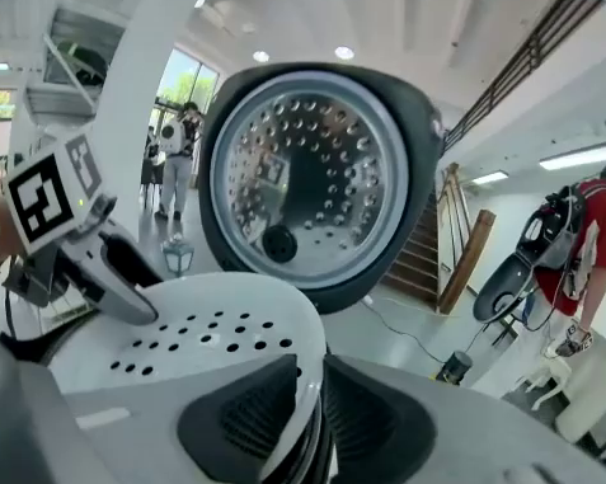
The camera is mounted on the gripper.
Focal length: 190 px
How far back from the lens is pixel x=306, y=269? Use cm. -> Somewhere near 21.9cm.
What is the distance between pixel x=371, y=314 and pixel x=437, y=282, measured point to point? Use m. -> The distance is about 1.297m.
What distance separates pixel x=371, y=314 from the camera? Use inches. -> Maybe 60.5in.
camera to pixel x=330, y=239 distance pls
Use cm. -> It's about 20.1cm away.
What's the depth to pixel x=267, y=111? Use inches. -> It's about 7.4in away.
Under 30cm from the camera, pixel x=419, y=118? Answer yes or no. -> yes
